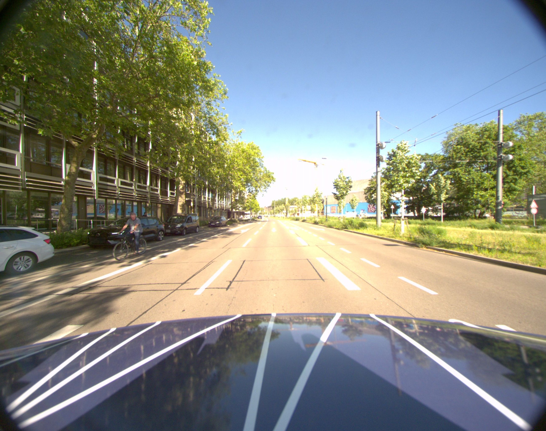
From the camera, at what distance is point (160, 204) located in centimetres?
2927

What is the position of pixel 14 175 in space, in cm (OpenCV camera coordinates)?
(-1599, -260, 1180)

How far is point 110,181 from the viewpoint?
20172mm

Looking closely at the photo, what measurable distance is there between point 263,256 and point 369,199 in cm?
5772

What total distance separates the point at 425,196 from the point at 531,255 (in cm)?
4733

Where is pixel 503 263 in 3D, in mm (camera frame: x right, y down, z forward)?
(6509, 1291, 5436)

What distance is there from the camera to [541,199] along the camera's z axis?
28.6 meters

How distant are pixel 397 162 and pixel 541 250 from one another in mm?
6299

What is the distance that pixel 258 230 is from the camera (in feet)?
67.2

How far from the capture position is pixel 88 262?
763cm

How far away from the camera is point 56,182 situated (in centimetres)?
1474

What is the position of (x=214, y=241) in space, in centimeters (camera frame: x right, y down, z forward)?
(-398, 158, 1272)

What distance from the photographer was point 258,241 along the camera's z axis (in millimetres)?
12099

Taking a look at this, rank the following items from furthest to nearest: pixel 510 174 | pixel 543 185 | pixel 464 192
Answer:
pixel 543 185, pixel 464 192, pixel 510 174

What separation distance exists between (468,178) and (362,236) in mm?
32984

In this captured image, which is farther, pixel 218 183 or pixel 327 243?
pixel 218 183

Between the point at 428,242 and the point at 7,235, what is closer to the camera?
the point at 7,235

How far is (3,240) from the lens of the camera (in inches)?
211

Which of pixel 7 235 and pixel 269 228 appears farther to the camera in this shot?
pixel 269 228

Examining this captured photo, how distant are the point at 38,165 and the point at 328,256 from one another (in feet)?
68.6

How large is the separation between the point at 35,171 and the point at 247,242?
16263 millimetres

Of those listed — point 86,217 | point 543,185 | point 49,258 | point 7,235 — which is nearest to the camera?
point 7,235

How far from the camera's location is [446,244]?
834 cm
